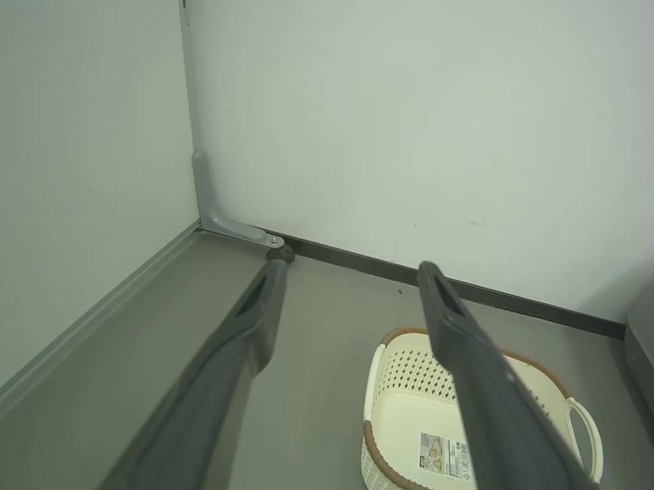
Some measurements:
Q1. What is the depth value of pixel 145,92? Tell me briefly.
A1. In camera coordinates, pixel 145,92 has a depth of 57.5 cm.

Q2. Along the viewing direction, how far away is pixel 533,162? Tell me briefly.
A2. Along the camera's viewing axis, pixel 533,162 is 58.9 cm out.

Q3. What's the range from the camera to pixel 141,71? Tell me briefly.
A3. Pixel 141,71 sits 55.4 cm from the camera.

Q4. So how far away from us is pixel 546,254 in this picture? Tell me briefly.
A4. The depth of pixel 546,254 is 67.3 cm.

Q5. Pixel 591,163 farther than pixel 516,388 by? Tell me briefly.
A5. How much farther pixel 591,163 is than pixel 516,388 from the camera: 48.6 cm.

